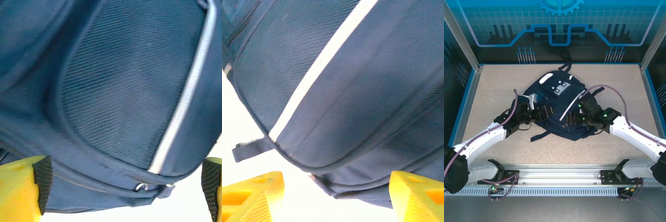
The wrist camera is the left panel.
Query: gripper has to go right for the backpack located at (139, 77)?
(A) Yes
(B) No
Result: (A)
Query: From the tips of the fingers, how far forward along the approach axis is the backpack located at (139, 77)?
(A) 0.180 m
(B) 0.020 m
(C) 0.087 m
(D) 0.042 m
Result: (C)
